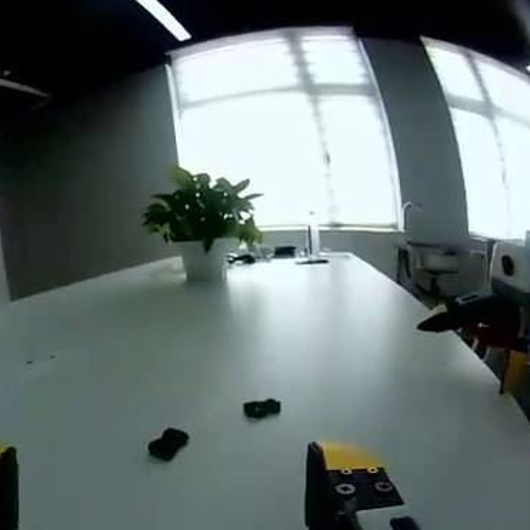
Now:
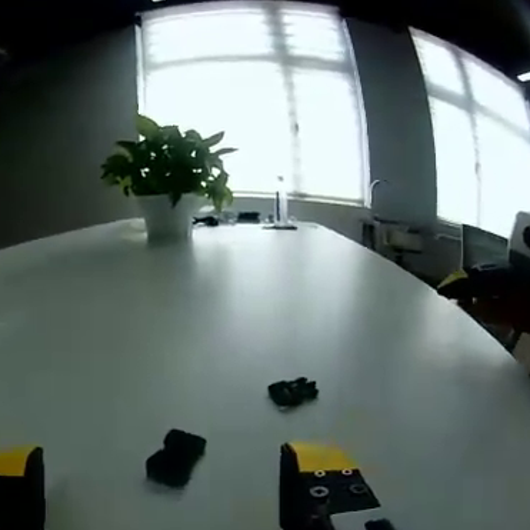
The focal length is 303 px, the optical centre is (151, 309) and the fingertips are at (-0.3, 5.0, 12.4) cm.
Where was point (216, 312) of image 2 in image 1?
[250, 348]
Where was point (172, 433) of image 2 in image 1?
[168, 430]
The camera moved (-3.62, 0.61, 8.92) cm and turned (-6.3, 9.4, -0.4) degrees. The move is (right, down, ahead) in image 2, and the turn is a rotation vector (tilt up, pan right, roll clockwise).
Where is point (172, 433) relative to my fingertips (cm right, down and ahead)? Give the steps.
Same point in image 1: (168, 430)
Lens distortion: small
Corrected for the turn = (168, 430) rotated by (6.3, -9.4, 0.4) degrees = (118, 393)
Disparity in x = 118 − 172 = -54 px
Pixels from centre = 118 − 151 = -33 px
Depth = (focal length × move right − pixels from centre × move ahead) ÷ disparity = (303 × (-3.62) − (-33) × 8.92) ÷ (-54) = (-1096.86 − (-294.36)) ÷ (-54) = -802.5 ÷ (-54) = 14.9 cm
Right of the camera ≈ 1.1 cm
Down from the camera ≈ 6.5 cm
From the fingertips = (right, down, depth) − fingertips = (1.1, 6.5, 14.9) − (-0.3, 5.0, 12.4) = (1.4, 1.5, 2.5) cm
If I closed now, would that point be between the fingertips? no
